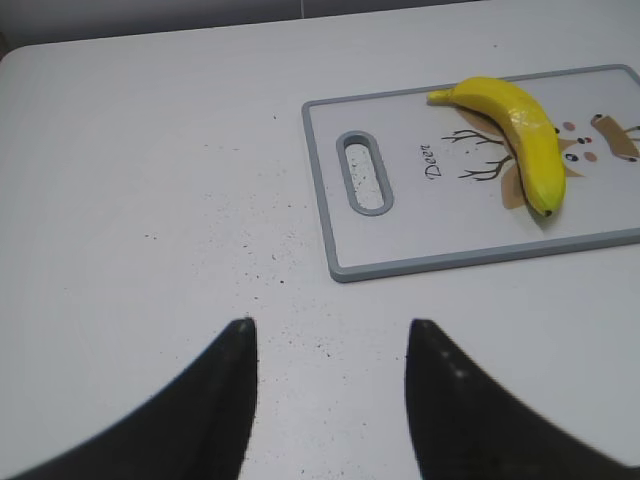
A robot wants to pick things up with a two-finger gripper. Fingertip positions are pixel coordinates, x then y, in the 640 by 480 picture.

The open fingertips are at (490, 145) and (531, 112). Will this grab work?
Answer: Yes

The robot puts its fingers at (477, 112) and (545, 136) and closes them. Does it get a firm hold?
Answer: No

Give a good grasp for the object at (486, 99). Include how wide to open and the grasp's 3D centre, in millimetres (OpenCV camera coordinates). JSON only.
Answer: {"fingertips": [[477, 129], [568, 159]], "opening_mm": 83, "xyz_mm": [182, -75, 453]}

